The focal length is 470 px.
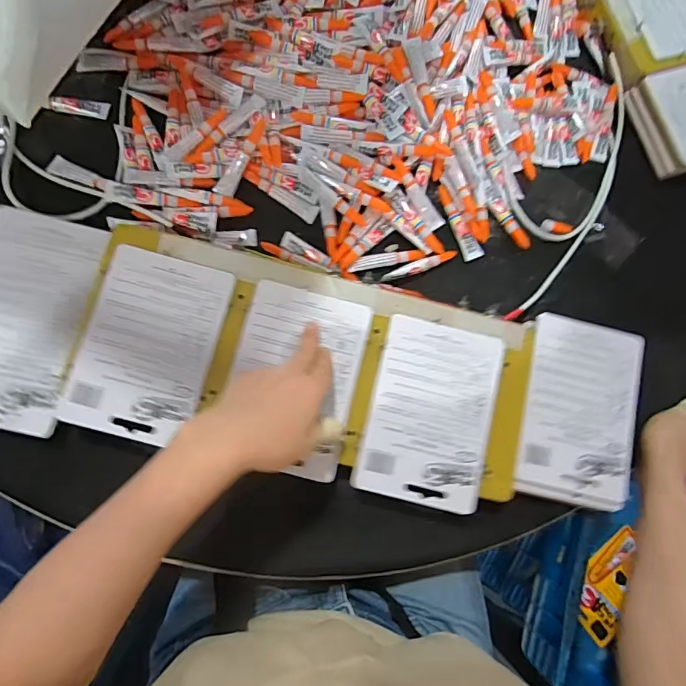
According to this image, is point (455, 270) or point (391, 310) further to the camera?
point (455, 270)

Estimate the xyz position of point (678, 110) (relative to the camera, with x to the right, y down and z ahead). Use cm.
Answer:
(38.4, -26.5, 53.6)

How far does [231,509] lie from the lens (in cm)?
44.5

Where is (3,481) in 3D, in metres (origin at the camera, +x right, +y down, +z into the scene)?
(-0.305, 0.124, 0.422)

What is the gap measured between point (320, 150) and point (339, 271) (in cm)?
13.1

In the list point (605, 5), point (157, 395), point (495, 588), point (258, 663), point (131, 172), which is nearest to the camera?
point (258, 663)

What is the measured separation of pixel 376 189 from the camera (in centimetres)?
49.4

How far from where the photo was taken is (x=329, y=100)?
1.630 feet

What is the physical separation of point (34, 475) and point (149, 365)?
14.1 centimetres

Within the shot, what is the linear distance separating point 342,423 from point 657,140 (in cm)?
48.8

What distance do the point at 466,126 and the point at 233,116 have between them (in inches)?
9.75

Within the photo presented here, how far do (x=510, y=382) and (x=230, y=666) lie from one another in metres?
0.32

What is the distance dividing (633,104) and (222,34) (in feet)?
1.55

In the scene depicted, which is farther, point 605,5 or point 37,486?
point 605,5

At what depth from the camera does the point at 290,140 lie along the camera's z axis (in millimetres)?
486

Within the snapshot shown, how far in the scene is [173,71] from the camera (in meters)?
0.50

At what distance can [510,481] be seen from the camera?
1.405ft

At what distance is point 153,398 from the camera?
41.2 cm

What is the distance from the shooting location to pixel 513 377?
44.5cm

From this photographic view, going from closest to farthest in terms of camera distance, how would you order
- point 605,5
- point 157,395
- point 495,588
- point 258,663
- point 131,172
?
point 258,663 → point 157,395 → point 131,172 → point 605,5 → point 495,588

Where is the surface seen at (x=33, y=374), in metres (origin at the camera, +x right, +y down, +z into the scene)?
(-0.279, 0.029, 0.425)

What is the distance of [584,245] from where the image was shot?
0.52 meters

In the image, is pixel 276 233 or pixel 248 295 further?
pixel 276 233
